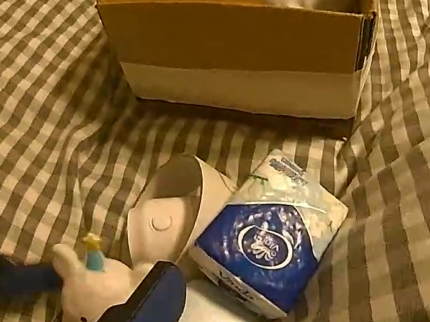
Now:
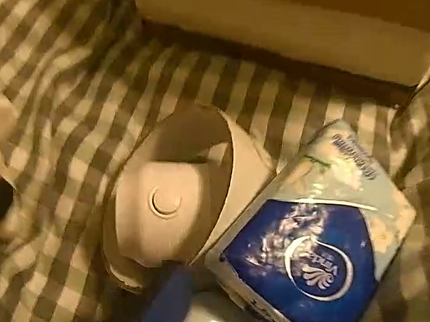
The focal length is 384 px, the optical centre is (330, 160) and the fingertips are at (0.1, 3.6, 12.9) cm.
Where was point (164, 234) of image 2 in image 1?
[162, 244]
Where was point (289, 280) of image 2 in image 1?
[243, 255]
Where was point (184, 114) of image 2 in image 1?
[171, 163]
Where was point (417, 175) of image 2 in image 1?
[354, 184]
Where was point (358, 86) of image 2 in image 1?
[307, 127]
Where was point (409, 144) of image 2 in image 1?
[350, 164]
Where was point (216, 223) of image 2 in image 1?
[193, 228]
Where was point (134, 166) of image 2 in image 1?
[139, 204]
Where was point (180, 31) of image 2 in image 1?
[167, 104]
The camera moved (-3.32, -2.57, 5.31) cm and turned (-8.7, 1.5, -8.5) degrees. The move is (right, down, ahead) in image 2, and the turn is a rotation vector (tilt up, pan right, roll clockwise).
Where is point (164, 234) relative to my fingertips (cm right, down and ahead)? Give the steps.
Same point in image 1: (162, 244)
Lens distortion: large, but it mostly cancels out here
Corrected for the turn = (162, 244) rotated by (8.7, -1.5, 8.5) degrees = (147, 159)
Shift in y = 159 - 234 = -75 px
Pixels from centre = 159 - 160 = -1 px
Depth = (focal length · move down - pixels from centre · move ahead) / shift = (384 · (-2.57) - (-1) · 5.31) / (-75) = (-986.88 - (-5.31)) / (-75) = -981.57 / (-75) = 13.1 cm
Right of the camera ≈ -6.2 cm
Down from the camera ≈ 2.8 cm
From the fingertips = (right, down, depth) - fingertips = (-6.2, 2.8, 13.1) - (0.1, 3.6, 12.9) = (-6.3, -0.8, 0.2) cm
Would closing now pinch that exact spot? no
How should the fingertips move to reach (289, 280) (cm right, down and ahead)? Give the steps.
Same point in image 1: (243, 255)
Lens distortion: small
Corrected for the turn = (243, 255) rotated by (8.7, -1.5, 8.5) degrees = (226, 181)
Shift in y = 181 - 280 = -99 px
Pixels from centre = 181 - 160 = 21 px
Depth = (focal length · move down - pixels from centre · move ahead) / shift = (384 · (-2.57) - 21 · 5.31) / (-99) = (-986.88 - 111.51) / (-99) = -1098.39 / (-99) = 11.1 cm
Right of the camera = (x - centre x) · depth / focal length = (289 - 330) · 11.1 / 384 = -1.2 cm
Down from the camera = (y - centre y) · depth / focal length = (280 - 160) · 11.1 / 384 = 3.5 cm
From the fingertips = (right, down, depth) - fingertips = (-1.2, 3.5, 11.1) - (0.1, 3.6, 12.9) = (-1.3, -0.1, -1.8) cm
Would closing now pinch that exact spot? yes
